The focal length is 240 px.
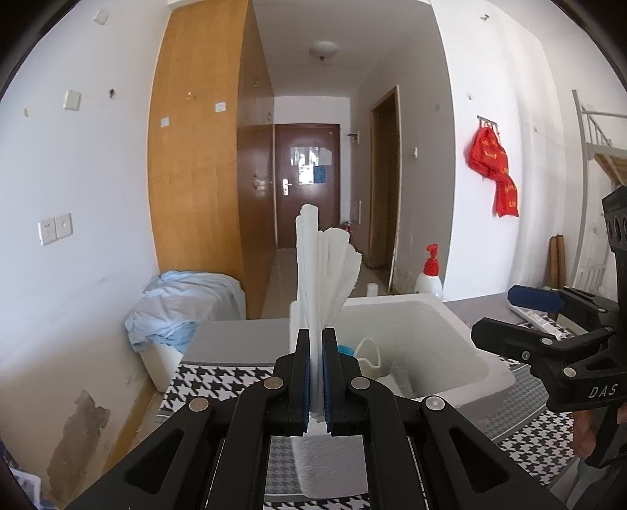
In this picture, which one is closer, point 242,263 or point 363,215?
point 242,263

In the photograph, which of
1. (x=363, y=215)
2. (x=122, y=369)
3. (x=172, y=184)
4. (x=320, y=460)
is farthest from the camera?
(x=363, y=215)

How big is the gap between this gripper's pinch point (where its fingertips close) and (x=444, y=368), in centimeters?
17.3

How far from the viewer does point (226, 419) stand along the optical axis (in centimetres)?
6.5

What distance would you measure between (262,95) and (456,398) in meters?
2.608

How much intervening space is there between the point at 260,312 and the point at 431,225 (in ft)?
4.894

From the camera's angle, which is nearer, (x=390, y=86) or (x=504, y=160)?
(x=504, y=160)

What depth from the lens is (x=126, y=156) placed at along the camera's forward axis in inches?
34.00

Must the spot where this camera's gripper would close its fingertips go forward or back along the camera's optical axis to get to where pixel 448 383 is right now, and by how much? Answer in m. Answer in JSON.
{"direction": "forward", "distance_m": 0.071}

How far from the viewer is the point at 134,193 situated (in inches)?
39.36

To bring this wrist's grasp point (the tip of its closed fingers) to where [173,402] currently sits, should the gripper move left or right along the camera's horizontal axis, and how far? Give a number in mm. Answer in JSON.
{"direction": "left", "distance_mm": 219}

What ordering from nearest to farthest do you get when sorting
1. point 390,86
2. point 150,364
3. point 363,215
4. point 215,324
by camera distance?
point 215,324
point 150,364
point 390,86
point 363,215

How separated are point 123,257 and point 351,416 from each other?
4.351 ft

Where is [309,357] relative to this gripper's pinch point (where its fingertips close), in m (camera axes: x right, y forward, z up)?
(-0.002, -0.030, -0.002)

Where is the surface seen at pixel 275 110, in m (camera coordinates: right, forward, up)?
(-0.621, 3.120, 2.543)

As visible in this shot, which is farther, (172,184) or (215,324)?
(172,184)

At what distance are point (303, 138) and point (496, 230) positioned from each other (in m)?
3.060

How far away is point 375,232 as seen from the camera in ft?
9.200

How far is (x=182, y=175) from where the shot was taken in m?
1.142

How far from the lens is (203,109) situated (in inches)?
40.06

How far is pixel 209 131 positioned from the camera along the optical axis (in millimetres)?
1074

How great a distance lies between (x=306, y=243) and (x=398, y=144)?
7.209ft

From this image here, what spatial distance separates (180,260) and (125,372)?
2.460ft

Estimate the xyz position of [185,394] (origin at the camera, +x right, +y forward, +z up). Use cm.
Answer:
(-20.5, 30.8, -19.3)

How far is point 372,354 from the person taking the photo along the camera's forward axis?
27.3cm

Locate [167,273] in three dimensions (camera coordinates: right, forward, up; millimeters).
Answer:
(-922, 1305, 0)

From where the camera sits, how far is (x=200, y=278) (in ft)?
4.198
